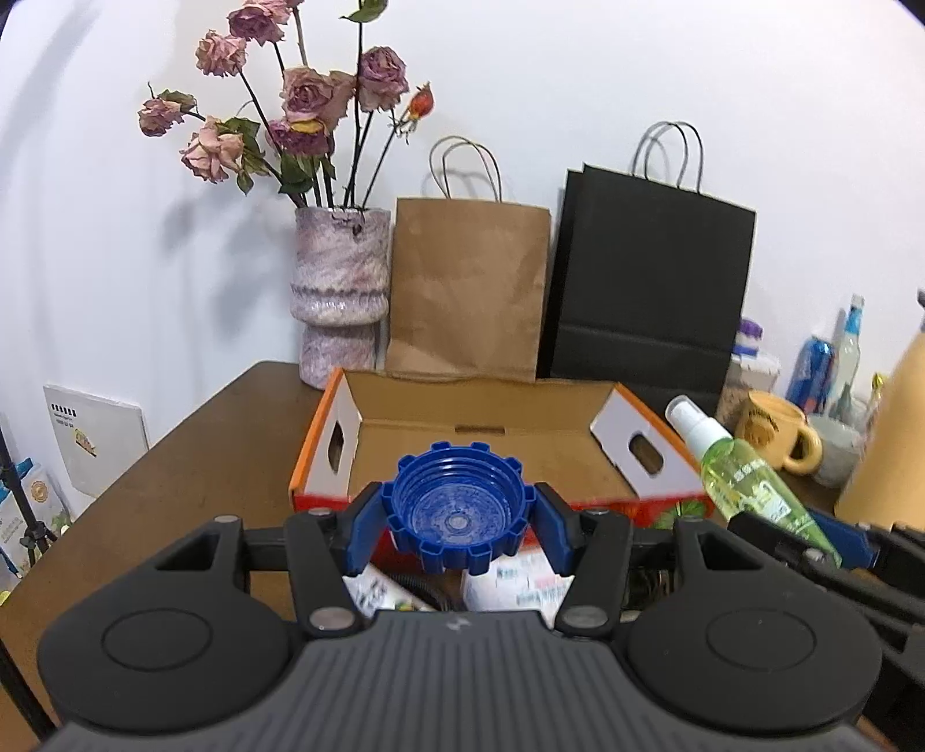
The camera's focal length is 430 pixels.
> Find the distance between the brown paper bag and the camera.
(a) 0.253 m
(b) 0.539 m
(c) 1.149 m
(d) 0.119 m
b
> Could you tell me whether the blue screw lid located at (x=457, y=505) would fit into a gap 0.03 m wide?
(a) No
(b) Yes
a
> Tell me which of the cardboard box located at (x=579, y=437) and the blue screw lid located at (x=457, y=505) sits nearer to the lens.
(a) the blue screw lid
(b) the cardboard box
a
